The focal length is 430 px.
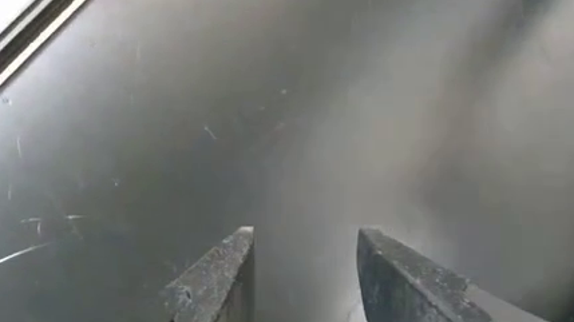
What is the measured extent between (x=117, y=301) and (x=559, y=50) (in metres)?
0.44

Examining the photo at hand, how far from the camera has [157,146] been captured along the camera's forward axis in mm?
367

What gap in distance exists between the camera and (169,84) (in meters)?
0.39

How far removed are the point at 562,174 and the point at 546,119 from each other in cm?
5.0

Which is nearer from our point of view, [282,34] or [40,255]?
[40,255]

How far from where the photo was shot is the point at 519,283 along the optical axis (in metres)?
0.34

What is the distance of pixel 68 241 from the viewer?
341mm

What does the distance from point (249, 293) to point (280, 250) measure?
0.26 metres

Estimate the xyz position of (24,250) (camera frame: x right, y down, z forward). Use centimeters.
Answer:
(-21.2, 7.2, 33.8)

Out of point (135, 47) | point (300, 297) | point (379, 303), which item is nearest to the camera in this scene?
point (379, 303)

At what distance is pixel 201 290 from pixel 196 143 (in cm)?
30.8

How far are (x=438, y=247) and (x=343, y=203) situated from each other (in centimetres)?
8.3

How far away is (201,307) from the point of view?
0.06 metres

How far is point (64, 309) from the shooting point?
32.6 centimetres

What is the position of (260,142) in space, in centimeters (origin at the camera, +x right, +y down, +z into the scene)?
(-2.3, -1.6, 37.1)

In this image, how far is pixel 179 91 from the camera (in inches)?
15.07

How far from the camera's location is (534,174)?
14.61 inches

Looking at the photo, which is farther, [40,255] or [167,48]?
[167,48]

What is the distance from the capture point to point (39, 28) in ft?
1.29

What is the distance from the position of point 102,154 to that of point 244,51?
0.15 meters

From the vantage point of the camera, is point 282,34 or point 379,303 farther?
point 282,34

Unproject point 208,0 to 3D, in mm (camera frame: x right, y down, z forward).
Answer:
(-76, -153, 412)

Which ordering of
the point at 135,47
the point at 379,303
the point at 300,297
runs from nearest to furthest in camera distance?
the point at 379,303 < the point at 300,297 < the point at 135,47
